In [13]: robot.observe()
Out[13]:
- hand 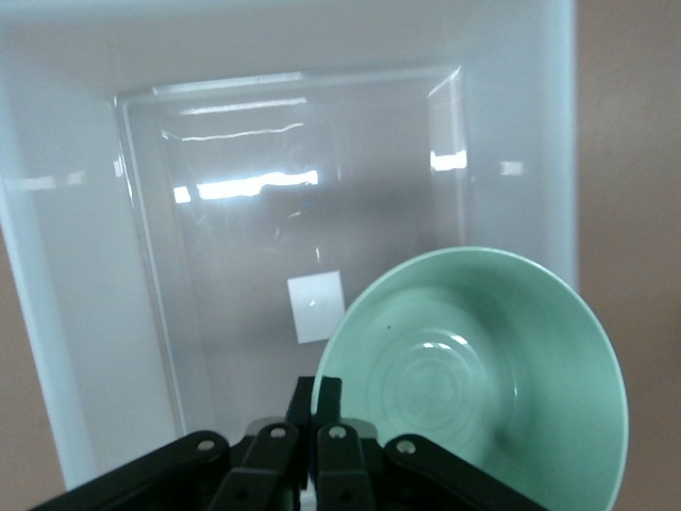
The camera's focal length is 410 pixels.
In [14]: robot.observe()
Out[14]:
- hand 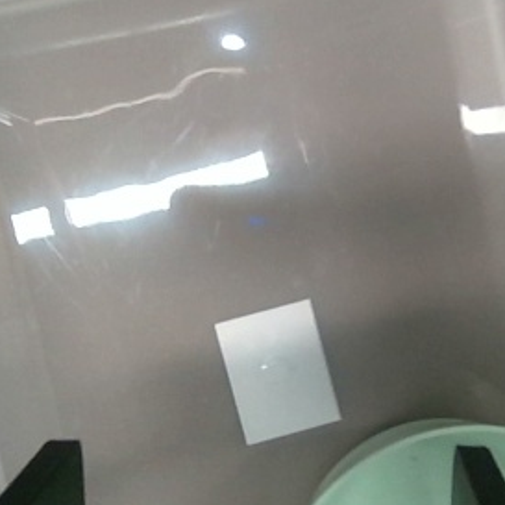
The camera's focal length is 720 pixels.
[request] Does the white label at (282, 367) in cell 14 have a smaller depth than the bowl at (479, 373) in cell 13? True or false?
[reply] False
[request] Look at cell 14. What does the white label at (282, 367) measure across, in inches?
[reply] 1.4
